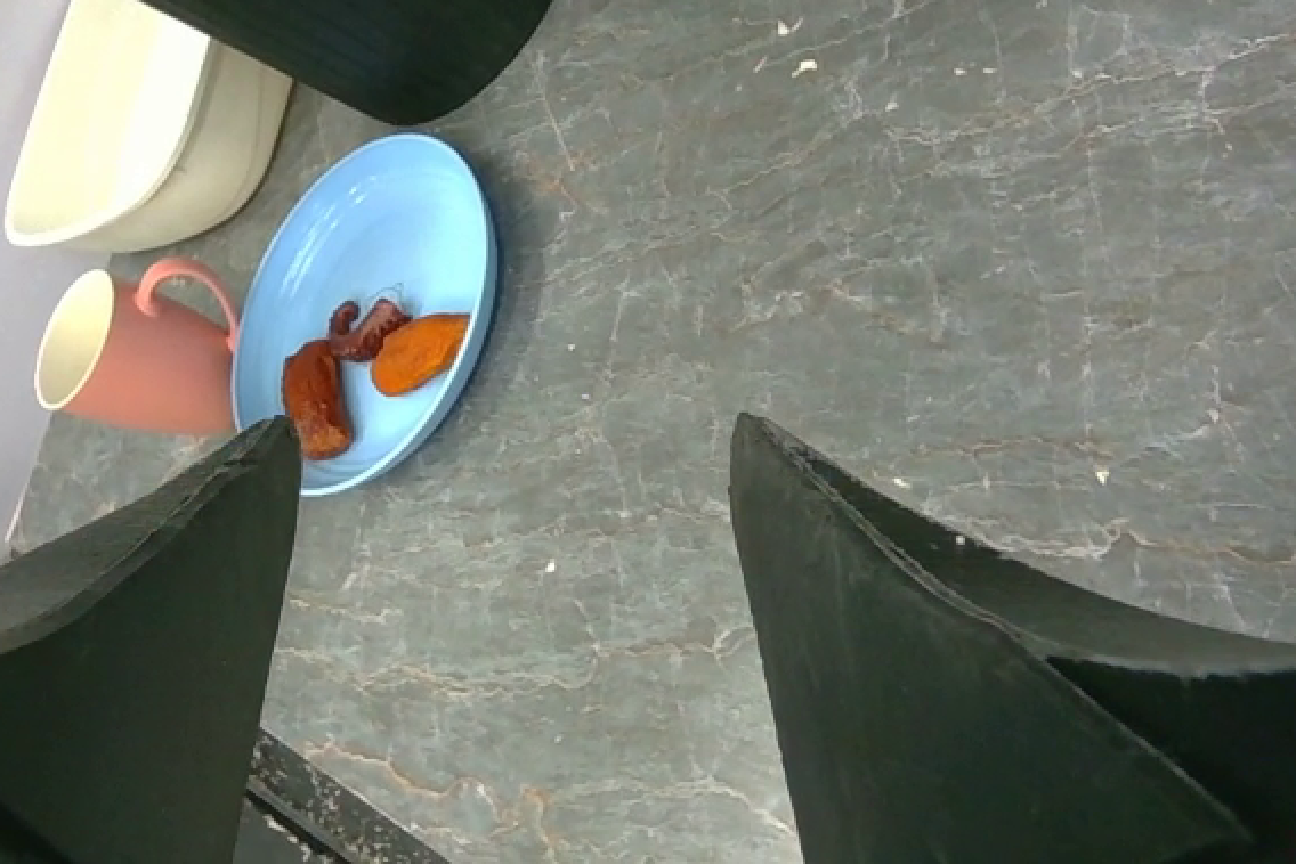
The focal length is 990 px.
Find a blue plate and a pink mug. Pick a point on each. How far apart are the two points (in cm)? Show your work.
Blue plate: pixel (389, 226), depth ≈ 55.2 cm
Pink mug: pixel (133, 354), depth ≈ 53.3 cm
Difference in the image plane ≈ 15.4 cm
Depth difference = 55.2 - 53.3 = 1.9 cm
Total distance = √(difference in the image plane² + depth difference²) = √(15.4² + 1.9²) = 15.5 cm
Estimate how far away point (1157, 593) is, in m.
0.270
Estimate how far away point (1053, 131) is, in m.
0.331
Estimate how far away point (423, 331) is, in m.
0.480
